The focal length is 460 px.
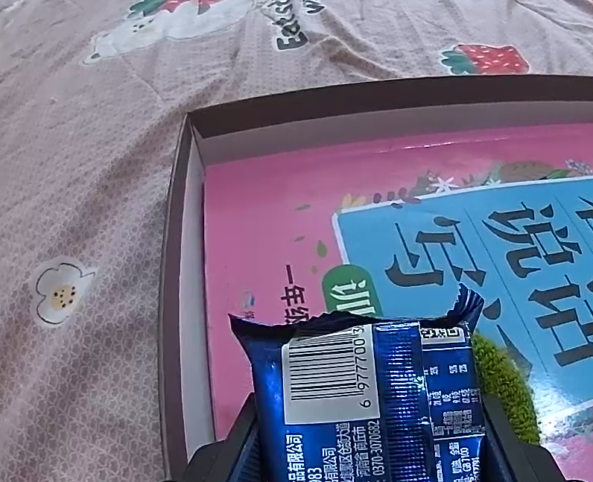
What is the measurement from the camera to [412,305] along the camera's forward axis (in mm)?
167

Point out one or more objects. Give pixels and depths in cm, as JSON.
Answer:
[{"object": "blue foil snack packet", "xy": [378, 423], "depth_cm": 9.4}, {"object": "shallow tray", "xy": [176, 296], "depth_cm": 15.7}]

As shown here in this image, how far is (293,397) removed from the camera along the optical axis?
10.0cm

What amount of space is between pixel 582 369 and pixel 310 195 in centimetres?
13.9

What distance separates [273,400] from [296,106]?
0.17 metres

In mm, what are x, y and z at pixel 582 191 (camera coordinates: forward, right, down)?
(200, 143, -28)

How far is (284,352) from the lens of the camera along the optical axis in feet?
0.35

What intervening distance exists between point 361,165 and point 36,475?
19.8 centimetres

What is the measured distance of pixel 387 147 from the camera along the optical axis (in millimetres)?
231

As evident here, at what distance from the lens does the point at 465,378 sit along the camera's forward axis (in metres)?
0.10

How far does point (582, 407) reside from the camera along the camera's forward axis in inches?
5.05

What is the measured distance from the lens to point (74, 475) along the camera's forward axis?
0.13 meters

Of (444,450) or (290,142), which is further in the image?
(290,142)

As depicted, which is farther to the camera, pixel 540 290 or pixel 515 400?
pixel 540 290

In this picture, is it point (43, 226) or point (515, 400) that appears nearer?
point (515, 400)

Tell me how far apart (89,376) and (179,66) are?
0.748ft

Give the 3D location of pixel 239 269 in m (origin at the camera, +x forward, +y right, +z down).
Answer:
(0.188, -0.023, 0.011)

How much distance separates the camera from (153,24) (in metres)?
0.36
